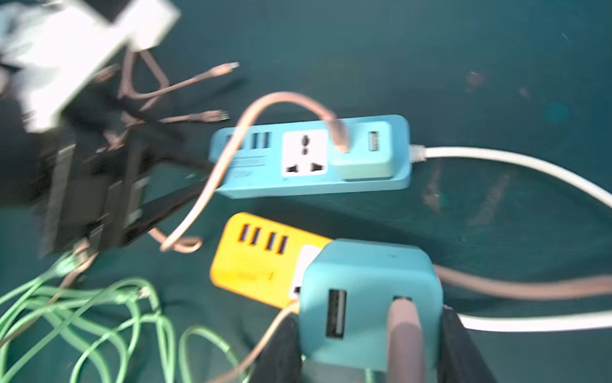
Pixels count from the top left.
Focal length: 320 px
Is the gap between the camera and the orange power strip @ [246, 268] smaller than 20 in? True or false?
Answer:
True.
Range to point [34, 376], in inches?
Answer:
12.2 in.
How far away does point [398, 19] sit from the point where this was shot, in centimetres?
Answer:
29.2 cm.
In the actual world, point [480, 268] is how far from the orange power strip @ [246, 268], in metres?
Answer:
0.172 m.
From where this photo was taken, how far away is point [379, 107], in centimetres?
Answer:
27.8 cm.
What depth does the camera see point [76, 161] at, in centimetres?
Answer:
18.6 cm.
